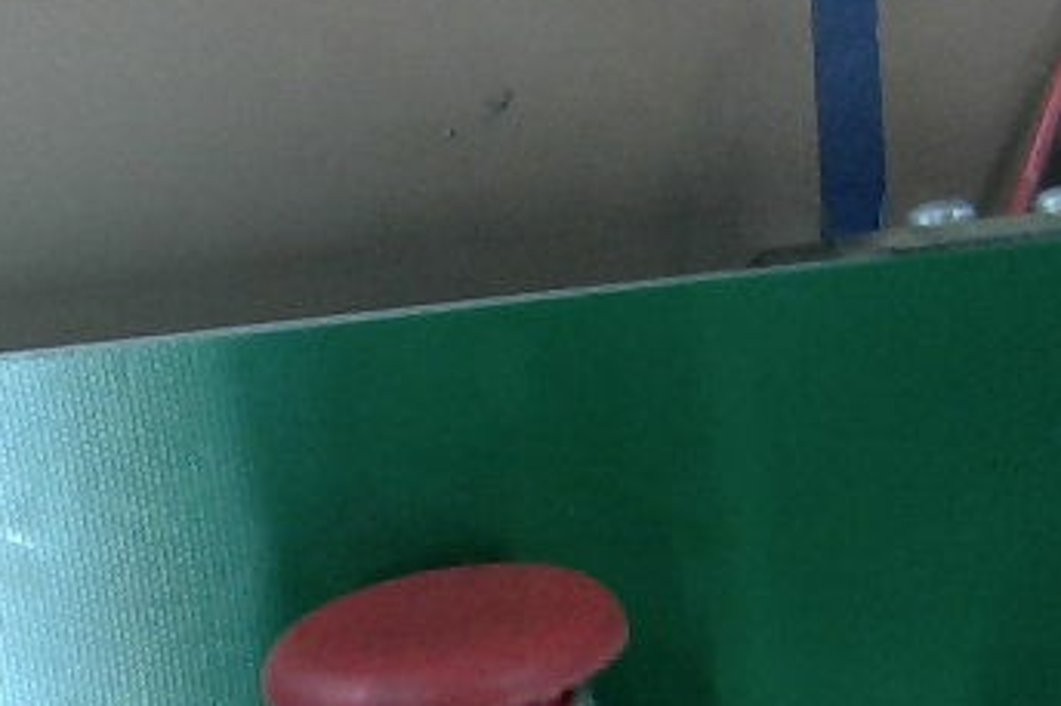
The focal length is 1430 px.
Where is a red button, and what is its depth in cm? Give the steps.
Location: (442, 664)
Edge pixels: (268, 682), (624, 647)
Apparent span = sqrt((624 - 268)^2 + (682 - 647)^2) = 358 px
Physical span: about 4.1 cm
Depth = focal length * physical span / apparent span = 1430 * 4.1 / 358 = 16.4 cm
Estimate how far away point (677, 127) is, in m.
0.233
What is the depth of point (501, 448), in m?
0.171
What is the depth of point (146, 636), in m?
0.179
